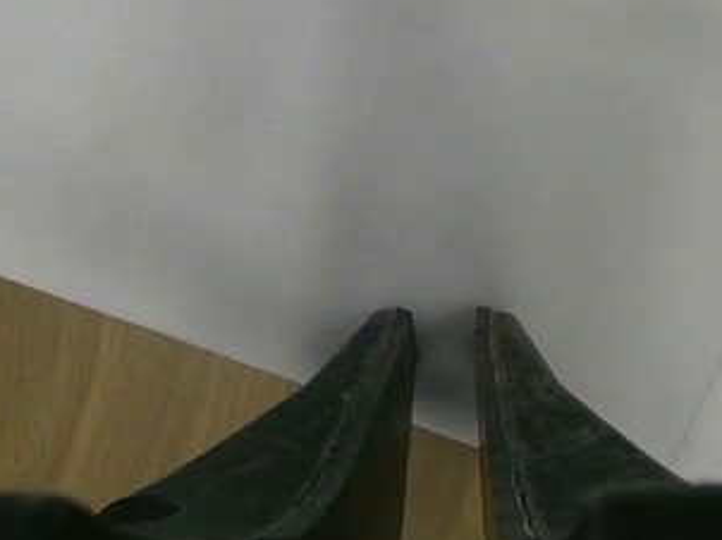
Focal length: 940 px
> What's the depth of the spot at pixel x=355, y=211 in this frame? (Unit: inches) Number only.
5.7
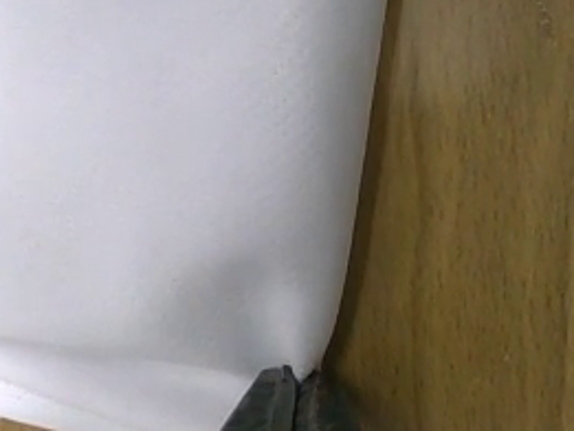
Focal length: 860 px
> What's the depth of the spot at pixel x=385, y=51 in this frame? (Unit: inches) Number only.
5.4
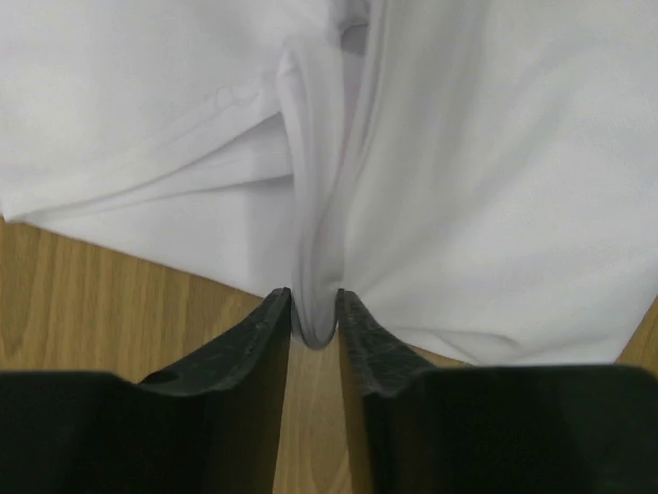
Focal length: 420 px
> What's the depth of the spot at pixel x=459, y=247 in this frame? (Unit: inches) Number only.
6.8
